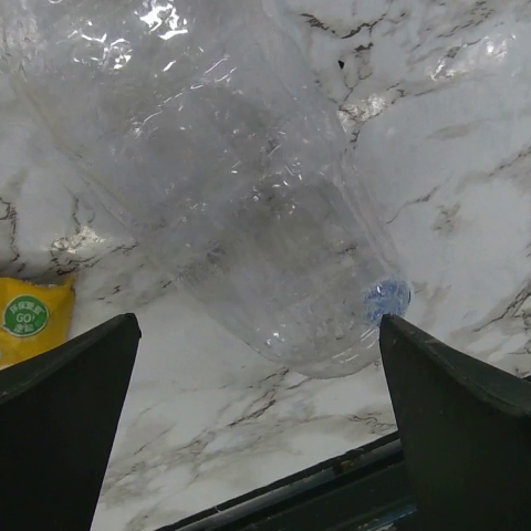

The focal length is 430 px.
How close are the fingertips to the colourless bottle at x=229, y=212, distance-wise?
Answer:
5.6 cm
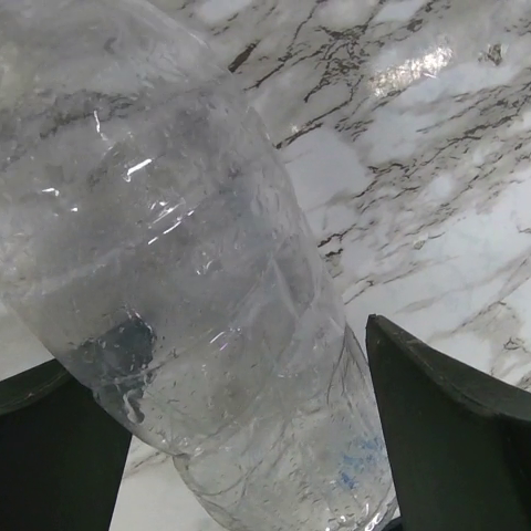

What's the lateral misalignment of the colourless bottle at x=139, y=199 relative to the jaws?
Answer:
Left by 2.8 cm
